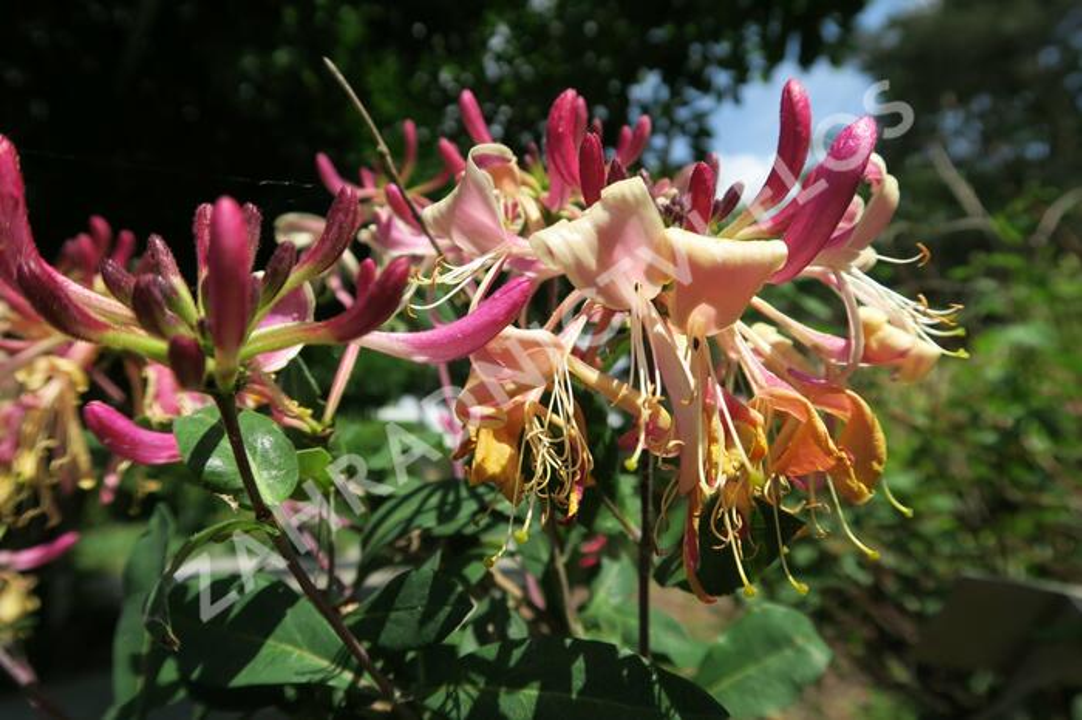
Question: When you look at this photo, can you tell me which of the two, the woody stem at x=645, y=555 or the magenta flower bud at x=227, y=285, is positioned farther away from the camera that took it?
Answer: the woody stem

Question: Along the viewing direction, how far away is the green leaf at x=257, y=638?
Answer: 19.7 cm

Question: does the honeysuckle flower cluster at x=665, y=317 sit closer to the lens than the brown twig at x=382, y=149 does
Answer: yes

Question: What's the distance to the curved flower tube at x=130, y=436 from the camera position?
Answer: 17.3 cm

